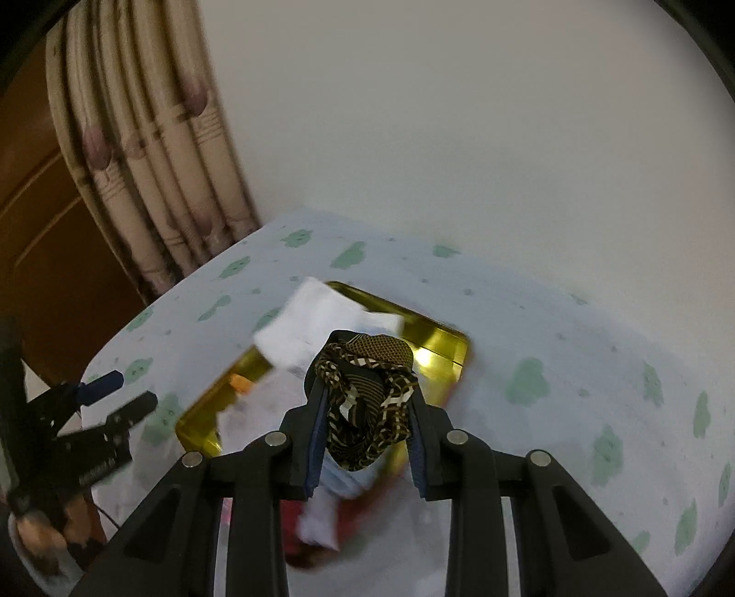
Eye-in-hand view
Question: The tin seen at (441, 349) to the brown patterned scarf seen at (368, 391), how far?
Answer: 16.6 cm

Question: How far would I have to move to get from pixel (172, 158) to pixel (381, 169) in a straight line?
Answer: 52.9 cm

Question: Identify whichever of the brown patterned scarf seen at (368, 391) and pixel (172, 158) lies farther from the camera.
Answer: pixel (172, 158)

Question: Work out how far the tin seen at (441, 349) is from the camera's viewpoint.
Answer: 25.7 cm

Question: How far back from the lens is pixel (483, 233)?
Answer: 32.0 cm

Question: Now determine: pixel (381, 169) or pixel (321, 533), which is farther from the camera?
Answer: pixel (381, 169)

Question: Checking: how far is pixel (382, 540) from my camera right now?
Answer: 16.7 cm

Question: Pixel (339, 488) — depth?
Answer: 13.6 cm

